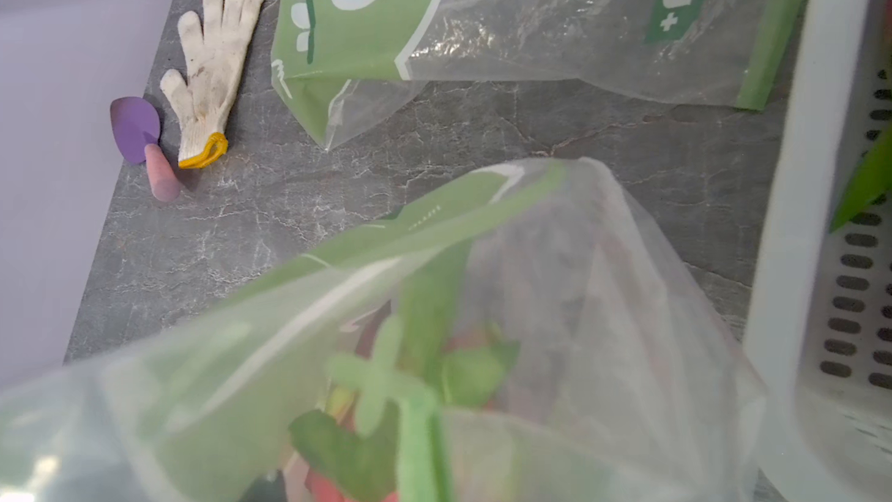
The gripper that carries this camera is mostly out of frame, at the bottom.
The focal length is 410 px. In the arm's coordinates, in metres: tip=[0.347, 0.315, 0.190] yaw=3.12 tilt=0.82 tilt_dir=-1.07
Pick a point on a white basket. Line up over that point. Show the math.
White basket: pixel (825, 310)
Going straight down, the gripper lands at: (539, 418)
Gap right in the image ≈ 0.134 m
Gap up in the image ≈ 0.053 m
Image right, in the arm's axes = (cos(yaw), sin(yaw)) = (cos(3.12), sin(3.12)) = (-1.000, 0.022)
Image up, in the arm's axes = (-sin(yaw), cos(yaw)) = (-0.022, -1.000)
Move = gap right * image right + gap up * image up = 0.134 * (-1.000, 0.022) + 0.053 * (-0.022, -1.000) = (-0.135, -0.050) m
Target = tip + move = (0.347, 0.315) + (-0.135, -0.050) = (0.212, 0.265) m
Length of the move = sqrt((-0.135)^2 + (-0.050)^2) = 0.144 m
Lined up before the move (within 0.02 m)? 0.144 >= 0.02, so no
